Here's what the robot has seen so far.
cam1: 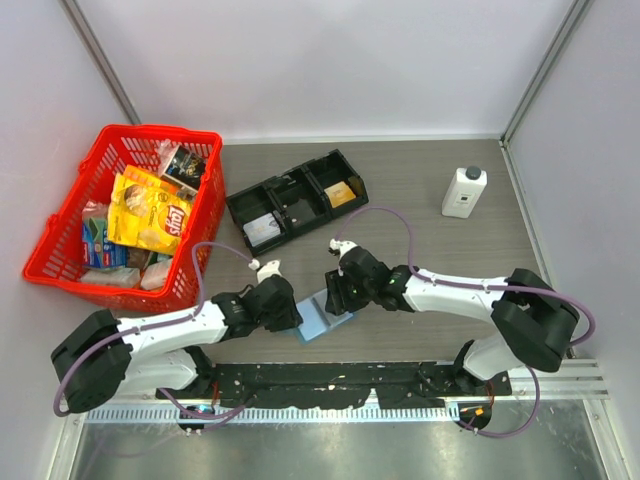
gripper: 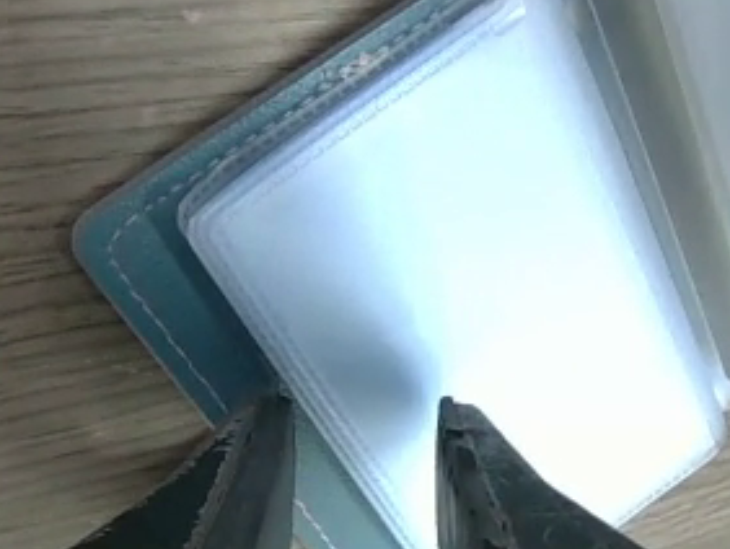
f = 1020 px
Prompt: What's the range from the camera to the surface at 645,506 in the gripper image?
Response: Around 192 millimetres.

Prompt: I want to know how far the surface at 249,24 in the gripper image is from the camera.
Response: Around 134 millimetres.

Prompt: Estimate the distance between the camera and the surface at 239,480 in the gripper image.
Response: Around 109 millimetres.

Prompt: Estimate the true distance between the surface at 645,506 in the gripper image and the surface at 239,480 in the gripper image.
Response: Around 109 millimetres.

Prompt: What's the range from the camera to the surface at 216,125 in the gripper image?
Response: Around 136 millimetres.

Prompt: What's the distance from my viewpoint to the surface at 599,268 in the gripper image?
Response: Around 163 millimetres.

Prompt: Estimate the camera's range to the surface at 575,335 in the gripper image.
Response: Around 165 millimetres.

